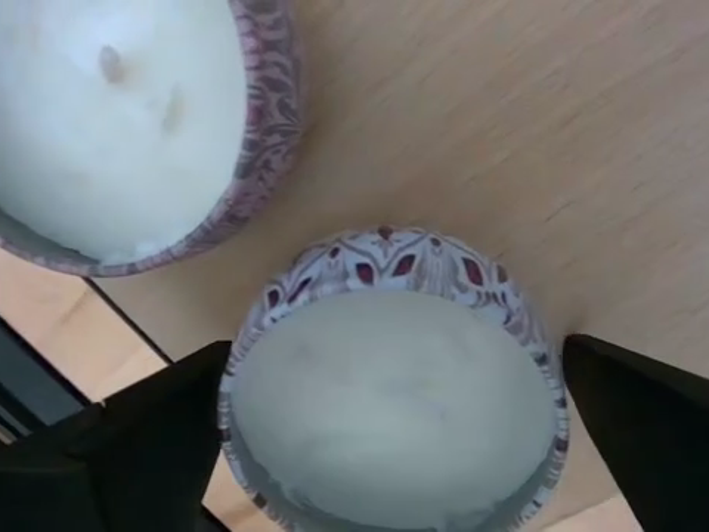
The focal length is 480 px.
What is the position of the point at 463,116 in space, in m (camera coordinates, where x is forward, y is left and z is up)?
(0.096, -0.022, 0.030)

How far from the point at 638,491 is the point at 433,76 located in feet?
0.28

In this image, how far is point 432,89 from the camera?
9.5cm

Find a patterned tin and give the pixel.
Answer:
[392,399]

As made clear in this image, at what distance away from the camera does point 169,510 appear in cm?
7.7

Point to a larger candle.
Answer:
(84, 120)

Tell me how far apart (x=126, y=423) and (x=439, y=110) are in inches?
3.10

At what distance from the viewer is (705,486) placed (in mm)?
69

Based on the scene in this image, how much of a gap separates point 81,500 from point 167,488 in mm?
22

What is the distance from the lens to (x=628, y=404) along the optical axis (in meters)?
0.08

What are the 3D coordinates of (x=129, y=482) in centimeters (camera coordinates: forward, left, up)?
(6.6, 3.1, -3.0)

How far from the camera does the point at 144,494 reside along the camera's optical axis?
0.07 meters

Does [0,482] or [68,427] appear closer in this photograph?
[0,482]

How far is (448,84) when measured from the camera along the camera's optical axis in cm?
9.5

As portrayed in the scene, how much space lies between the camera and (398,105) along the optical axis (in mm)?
97

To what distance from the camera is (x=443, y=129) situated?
0.10 m
